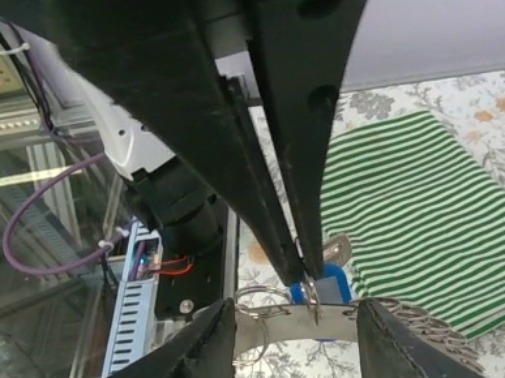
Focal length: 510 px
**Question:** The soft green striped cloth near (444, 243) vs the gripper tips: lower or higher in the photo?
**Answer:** higher

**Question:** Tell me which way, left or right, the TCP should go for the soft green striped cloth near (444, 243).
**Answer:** right

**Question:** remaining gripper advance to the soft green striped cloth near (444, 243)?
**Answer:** 10.0 in

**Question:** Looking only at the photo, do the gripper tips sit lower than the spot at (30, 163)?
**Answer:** yes

